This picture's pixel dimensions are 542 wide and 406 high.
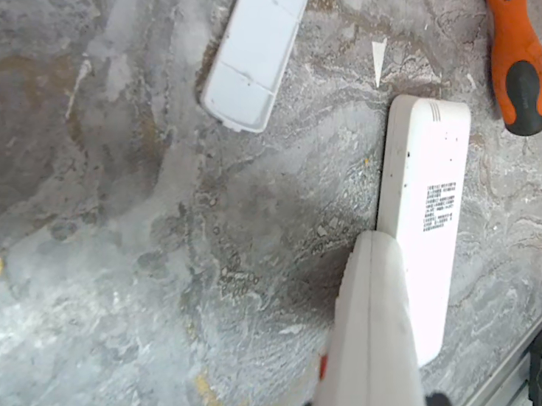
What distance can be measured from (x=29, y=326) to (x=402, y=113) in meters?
0.150

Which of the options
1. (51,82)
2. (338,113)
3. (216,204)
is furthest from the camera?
(338,113)

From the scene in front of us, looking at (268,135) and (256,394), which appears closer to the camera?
(268,135)

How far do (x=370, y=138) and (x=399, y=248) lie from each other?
4.6 cm

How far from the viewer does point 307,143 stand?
0.192 m

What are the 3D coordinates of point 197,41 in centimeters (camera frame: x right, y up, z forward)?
(-2.2, 4.6, 15.5)

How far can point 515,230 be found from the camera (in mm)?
333

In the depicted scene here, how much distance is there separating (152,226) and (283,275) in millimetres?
58

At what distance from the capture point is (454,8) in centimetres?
23.4

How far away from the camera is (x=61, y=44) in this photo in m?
0.134

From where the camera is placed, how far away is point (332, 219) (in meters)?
0.209

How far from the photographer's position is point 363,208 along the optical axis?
0.722 ft

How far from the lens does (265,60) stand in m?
0.168

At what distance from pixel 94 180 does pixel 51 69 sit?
0.096ft

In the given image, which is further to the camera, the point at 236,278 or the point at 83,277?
the point at 236,278

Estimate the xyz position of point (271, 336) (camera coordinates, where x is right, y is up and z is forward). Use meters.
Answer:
(0.002, -0.047, 0.201)

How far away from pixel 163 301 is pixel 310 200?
6.4cm

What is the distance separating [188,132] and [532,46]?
0.643 feet

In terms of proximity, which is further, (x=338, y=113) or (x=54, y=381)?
(x=338, y=113)

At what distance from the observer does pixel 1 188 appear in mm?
135

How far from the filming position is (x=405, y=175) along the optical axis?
8.41 inches

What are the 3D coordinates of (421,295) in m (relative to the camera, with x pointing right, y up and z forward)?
(0.073, -0.041, 0.235)

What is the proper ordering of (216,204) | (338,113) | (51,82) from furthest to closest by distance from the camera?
(338,113) > (216,204) > (51,82)
